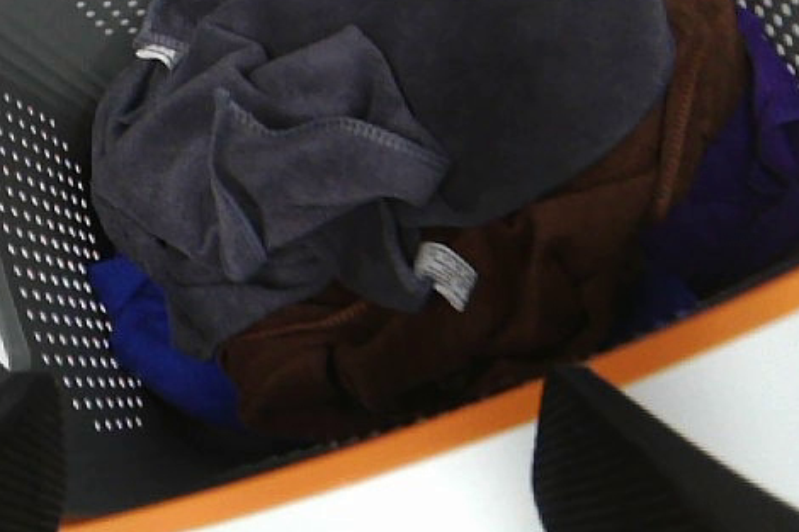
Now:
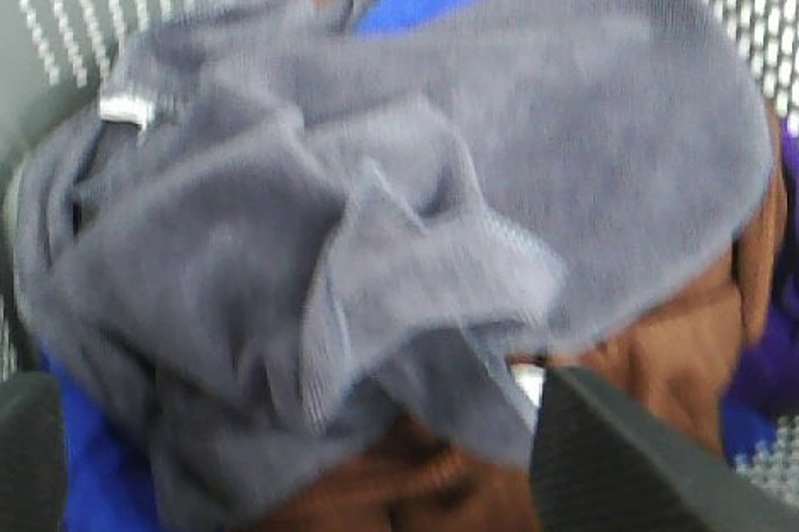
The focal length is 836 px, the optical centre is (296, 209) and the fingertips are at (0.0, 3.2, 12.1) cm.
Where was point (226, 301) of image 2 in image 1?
[198, 194]
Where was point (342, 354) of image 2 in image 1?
[245, 227]
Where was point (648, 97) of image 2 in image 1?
[559, 6]
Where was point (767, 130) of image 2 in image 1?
[667, 26]
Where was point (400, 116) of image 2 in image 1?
[335, 44]
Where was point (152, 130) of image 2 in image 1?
[175, 66]
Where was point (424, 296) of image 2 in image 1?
[316, 185]
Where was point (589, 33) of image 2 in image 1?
out of view
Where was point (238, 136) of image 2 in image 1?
[202, 73]
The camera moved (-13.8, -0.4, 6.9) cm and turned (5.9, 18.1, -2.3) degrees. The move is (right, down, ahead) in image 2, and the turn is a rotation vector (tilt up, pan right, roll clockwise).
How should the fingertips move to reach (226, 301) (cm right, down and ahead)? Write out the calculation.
Match in image 1: (198, 194)
Lens distortion: small
With the camera's turn undone = (198, 194) rotated by (-5.9, -18.1, 2.3) degrees = (-92, 274)
Shift in x = -92 - 226 = -318 px
Pixels from centre = -92 - 296 = -388 px
Depth = (focal length × move right - pixels from centre × move ahead) / shift = (836 × (-13.8) - (-388) × 6.9) / (-318) = (-11536.8 - (-2677.2)) / (-318) = -8859.6 / (-318) = 27.9 cm
Right of the camera = (x - centre x) × depth / focal length = (226 - 296) × 27.9 / 836 = -2.3 cm
Down from the camera = (y - centre y) × depth / focal length = (301 - 209) × 27.9 / 836 = 3.1 cm
From the fingertips = (right, down, depth) - fingertips = (-2.3, 3.1, 27.9) - (0.0, 3.2, 12.1) = (-2.3, -0.1, 15.8) cm
Is that point where the fingertips would close? no
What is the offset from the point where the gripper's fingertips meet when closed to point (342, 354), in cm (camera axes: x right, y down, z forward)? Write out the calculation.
Match in image 1: (245, 227)
Lens distortion: small
With the camera's turn undone = (245, 227) rotated by (-5.9, -18.1, 2.3) degrees = (-39, 311)
Shift in x = -39 - 342 = -381 px
Pixels from centre = -39 - 296 = -335 px
Depth = (focal length × move right - pixels from centre × move ahead) / shift = (836 × (-13.8) - (-335) × 6.9) / (-381) = (-11536.8 - (-2311.5)) / (-381) = -9225.3 / (-381) = 24.2 cm
Right of the camera = (x - centre x) × depth / focal length = (342 - 296) × 24.2 / 836 = 1.3 cm
Down from the camera = (y - centre y) × depth / focal length = (354 - 209) × 24.2 / 836 = 4.2 cm
From the fingertips = (right, down, depth) - fingertips = (1.3, 4.2, 24.2) - (0.0, 3.2, 12.1) = (1.3, 1.0, 12.1) cm
Is that point where the fingertips would close? no
